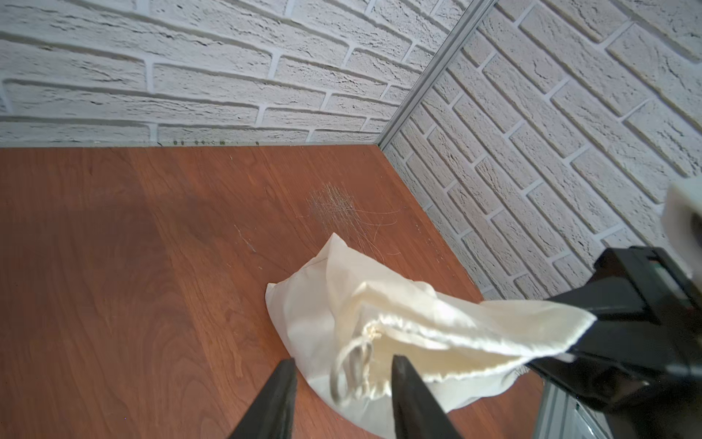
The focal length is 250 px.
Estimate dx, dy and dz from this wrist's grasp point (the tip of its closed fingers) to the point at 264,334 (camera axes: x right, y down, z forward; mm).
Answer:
(-105, 82, 226)

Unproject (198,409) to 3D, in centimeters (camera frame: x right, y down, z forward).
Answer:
(-15.2, 17.7, 25.4)

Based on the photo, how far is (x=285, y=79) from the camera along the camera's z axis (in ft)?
1.434

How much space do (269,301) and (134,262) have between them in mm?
164

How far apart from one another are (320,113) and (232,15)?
245 mm

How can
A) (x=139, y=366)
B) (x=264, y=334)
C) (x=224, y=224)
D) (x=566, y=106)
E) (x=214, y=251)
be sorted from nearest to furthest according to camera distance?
(x=139, y=366), (x=264, y=334), (x=214, y=251), (x=224, y=224), (x=566, y=106)

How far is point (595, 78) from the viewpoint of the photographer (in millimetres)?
444

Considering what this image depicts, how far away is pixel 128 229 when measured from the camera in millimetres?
307

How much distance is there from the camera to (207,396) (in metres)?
0.263

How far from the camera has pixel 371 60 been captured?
19.99 inches

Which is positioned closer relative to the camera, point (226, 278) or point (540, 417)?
point (226, 278)

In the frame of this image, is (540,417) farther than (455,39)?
No

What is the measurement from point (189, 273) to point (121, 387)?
0.120 metres

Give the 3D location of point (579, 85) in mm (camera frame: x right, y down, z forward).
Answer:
(438, -247, 460)

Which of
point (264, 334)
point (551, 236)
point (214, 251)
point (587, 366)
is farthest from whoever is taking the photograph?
point (551, 236)

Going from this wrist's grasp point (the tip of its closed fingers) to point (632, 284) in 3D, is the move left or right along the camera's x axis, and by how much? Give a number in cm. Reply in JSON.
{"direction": "right", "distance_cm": 16.8}

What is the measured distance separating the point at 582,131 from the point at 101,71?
0.766m

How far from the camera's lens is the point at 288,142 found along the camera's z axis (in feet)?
1.874

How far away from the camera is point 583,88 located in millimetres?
457

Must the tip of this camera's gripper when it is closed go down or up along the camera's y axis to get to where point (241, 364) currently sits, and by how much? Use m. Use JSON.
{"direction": "down", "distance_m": 0.102}

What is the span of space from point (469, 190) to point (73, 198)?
733mm

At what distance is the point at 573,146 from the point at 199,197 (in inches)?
27.02

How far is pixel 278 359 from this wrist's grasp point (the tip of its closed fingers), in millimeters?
257

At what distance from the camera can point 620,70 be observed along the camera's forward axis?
422 mm

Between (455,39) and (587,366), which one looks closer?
(587,366)

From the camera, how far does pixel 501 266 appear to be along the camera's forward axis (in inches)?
24.35

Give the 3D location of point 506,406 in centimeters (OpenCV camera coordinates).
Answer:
(30.2, 31.6, 46.1)
